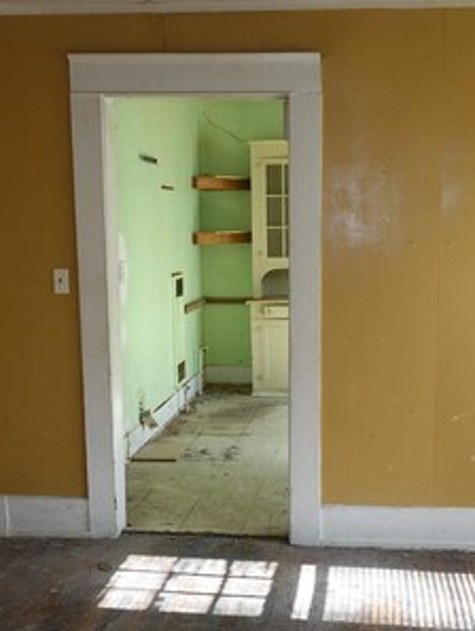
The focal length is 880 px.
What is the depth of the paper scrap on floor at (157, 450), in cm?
627.3
